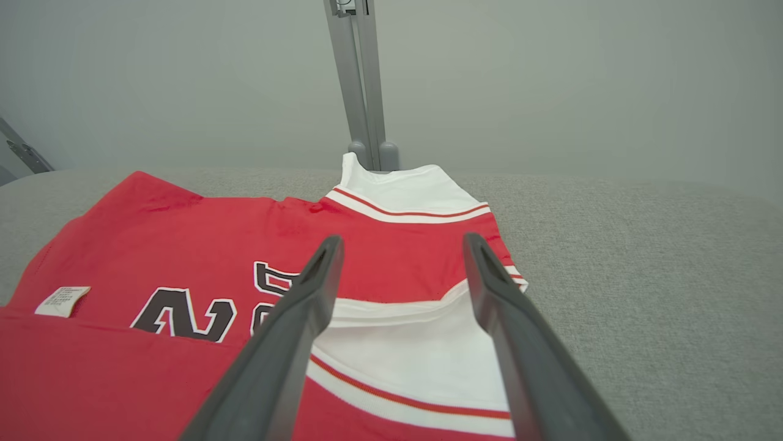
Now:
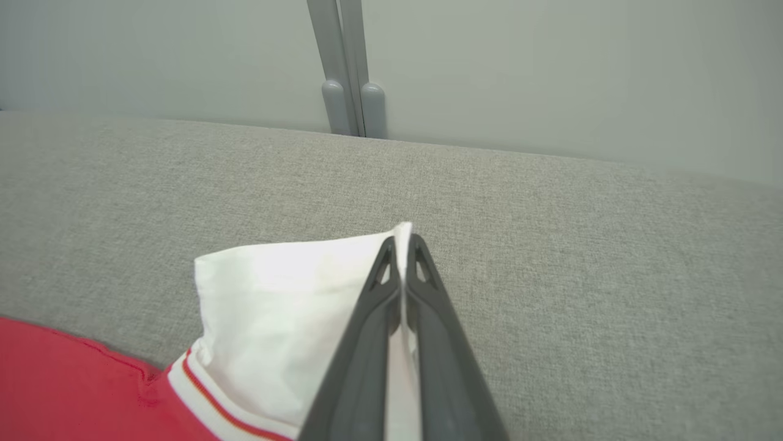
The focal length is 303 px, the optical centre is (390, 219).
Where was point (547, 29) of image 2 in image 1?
[524, 93]
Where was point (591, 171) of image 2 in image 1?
[559, 177]
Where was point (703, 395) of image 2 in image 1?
[645, 294]
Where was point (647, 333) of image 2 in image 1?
[602, 262]
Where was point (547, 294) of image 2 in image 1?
[533, 243]
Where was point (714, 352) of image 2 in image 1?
[651, 272]
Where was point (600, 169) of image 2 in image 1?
[565, 176]
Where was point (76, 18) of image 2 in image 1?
[166, 99]
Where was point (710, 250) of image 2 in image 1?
[646, 217]
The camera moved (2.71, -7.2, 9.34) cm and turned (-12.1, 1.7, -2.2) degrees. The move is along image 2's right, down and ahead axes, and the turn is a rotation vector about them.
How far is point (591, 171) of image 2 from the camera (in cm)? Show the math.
In image 1: (559, 177)
Lens distortion: small
Corrected for the turn = (559, 177) rotated by (12.1, -1.7, 2.2) degrees = (558, 117)
Disparity in y = 117 − 171 = -54 px
Pixels from centre = 117 − 219 = -102 px
Depth = (focal length × move down − pixels from centre × move ahead) ÷ disparity = (303 × (-7.2) − (-102) × 9.34) ÷ (-54) = (-2181.6 − (-952.68)) ÷ (-54) = -1228.92 ÷ (-54) = 22.8 cm
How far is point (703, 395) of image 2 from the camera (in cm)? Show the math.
In image 1: (645, 294)
Lens distortion: too large to triangulate
Estimated depth ≈ 14.1 cm
